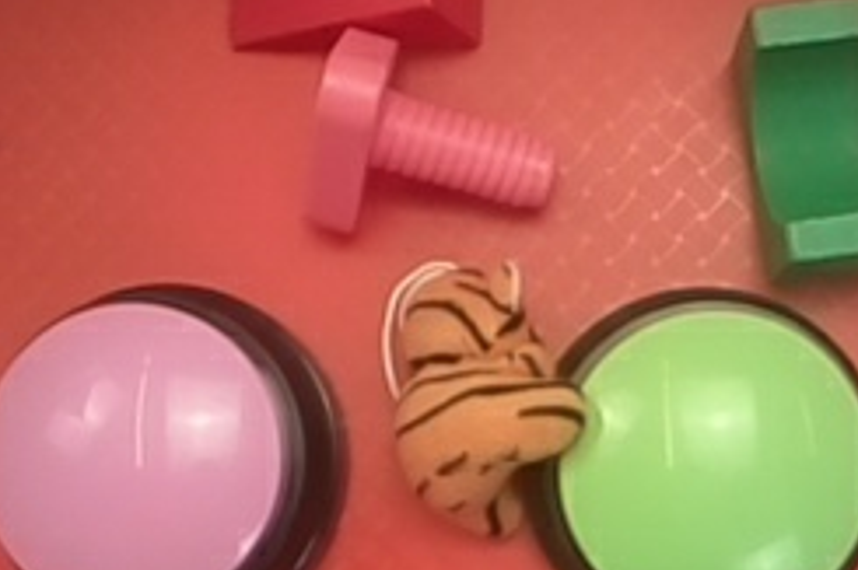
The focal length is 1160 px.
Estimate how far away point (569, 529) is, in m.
0.256
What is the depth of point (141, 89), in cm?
29.0
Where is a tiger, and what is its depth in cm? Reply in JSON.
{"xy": [485, 400], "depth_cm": 25.0}
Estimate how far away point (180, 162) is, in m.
0.289
